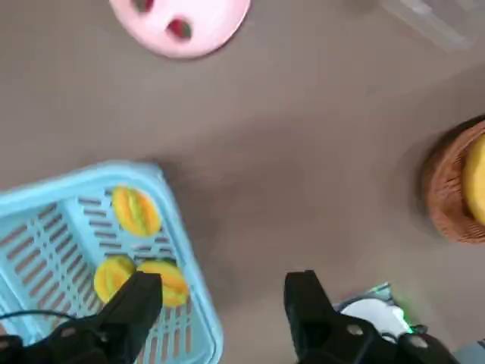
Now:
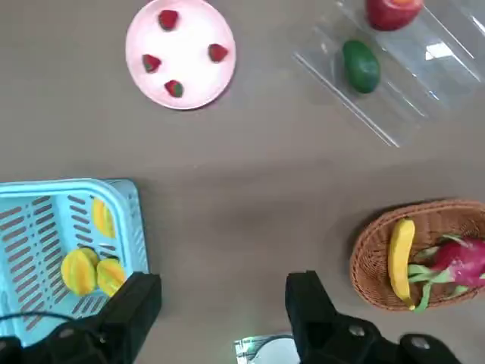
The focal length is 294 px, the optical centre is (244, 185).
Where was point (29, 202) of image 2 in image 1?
[34, 216]
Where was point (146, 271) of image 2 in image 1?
[195, 266]
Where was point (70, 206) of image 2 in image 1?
[84, 211]
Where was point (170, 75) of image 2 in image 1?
[171, 10]
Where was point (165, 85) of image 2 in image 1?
[167, 27]
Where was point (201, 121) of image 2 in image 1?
[221, 67]
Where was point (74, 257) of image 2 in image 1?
[107, 269]
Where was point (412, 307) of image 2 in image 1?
out of view
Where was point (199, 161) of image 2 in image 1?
[229, 118]
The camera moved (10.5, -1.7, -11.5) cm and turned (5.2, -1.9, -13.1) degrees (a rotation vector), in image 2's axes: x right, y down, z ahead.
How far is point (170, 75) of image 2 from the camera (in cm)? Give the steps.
In image 1: (171, 10)
Lens distortion: small
Without the rotation = (171, 10) rotated by (-5.2, 1.9, 13.1) degrees = (221, 35)
Disparity in x = 221 - 170 = 51 px
Pixels from centre = 221 - 244 = -23 px
Depth = (focal length * move right - pixels from centre * move ahead) / disparity = (294 * 10.5 - (-23) * (-11.5)) / 51 = (3087 - 264.5) / 51 = 2822.5 / 51 = 55.3 cm
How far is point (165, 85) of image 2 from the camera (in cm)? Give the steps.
In image 1: (167, 27)
Lens distortion: small
Without the rotation = (167, 27) rotated by (-5.2, 1.9, 13.1) degrees = (213, 49)
Disparity in x = 213 - 165 = 48 px
Pixels from centre = 213 - 244 = -31 px
Depth = (focal length * move right - pixels from centre * move ahead) / disparity = (294 * 10.5 - (-31) * (-11.5)) / 48 = (3087 - 356.5) / 48 = 2730.5 / 48 = 56.9 cm
